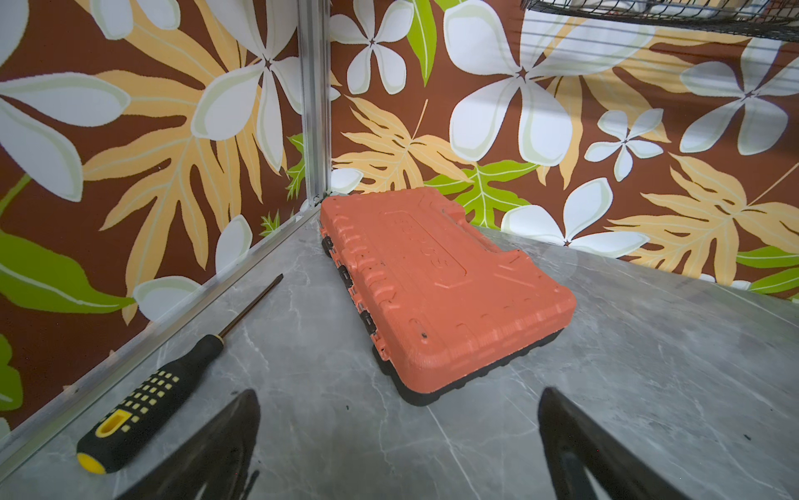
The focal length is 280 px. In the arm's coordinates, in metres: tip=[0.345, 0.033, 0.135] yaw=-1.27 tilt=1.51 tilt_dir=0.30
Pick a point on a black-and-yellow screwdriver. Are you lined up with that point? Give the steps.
Black-and-yellow screwdriver: at (120, 434)
Spot straight below the gripper: below the image
Error right in the image ≈ -0.154 m
Error up in the image ≈ 0.034 m
Image right, in the arm's axes = (cos(yaw), sin(yaw)) = (cos(-1.27), sin(-1.27)) = (0.296, -0.955)
Image up, in the arm's axes = (-sin(yaw), cos(yaw)) = (0.955, 0.296)
Move = error right · image right + error up · image up = -0.154 · (0.296, -0.955) + 0.034 · (0.955, 0.296) = (-0.013, 0.157) m
Target = tip + move = (0.345, 0.033) + (-0.013, 0.157) = (0.332, 0.190) m
Length of the move = √((-0.013)² + 0.157²) = 0.158 m
Lined up (within 0.02 m)? 0.158 ≥ 0.02, so no
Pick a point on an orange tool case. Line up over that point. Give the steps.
Orange tool case: at (459, 304)
Spot straight below the gripper: below the image
Error right in the image ≈ 0.061 m
Error up in the image ≈ 0.129 m
Image right, in the arm's axes = (cos(yaw), sin(yaw)) = (cos(-1.27), sin(-1.27)) = (0.296, -0.955)
Image up, in the arm's axes = (-sin(yaw), cos(yaw)) = (0.955, 0.296)
Move = error right · image right + error up · image up = 0.061 · (0.296, -0.955) + 0.129 · (0.955, 0.296) = (0.141, -0.020) m
Target = tip + move = (0.345, 0.033) + (0.141, -0.020) = (0.486, 0.013) m
Length of the move = √(0.141² + (-0.020)²) = 0.142 m
Lined up before moving (within 0.02 m)? 0.142 ≥ 0.02, so no
